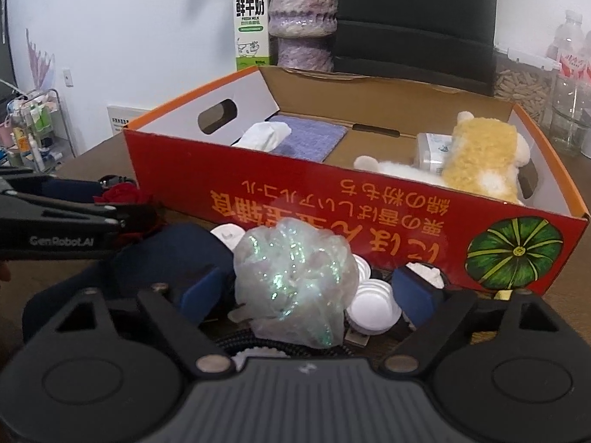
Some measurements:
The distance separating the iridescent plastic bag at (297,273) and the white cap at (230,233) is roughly 4 in.
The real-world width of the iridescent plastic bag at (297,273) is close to 2 in.
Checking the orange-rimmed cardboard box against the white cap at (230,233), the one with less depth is the orange-rimmed cardboard box.
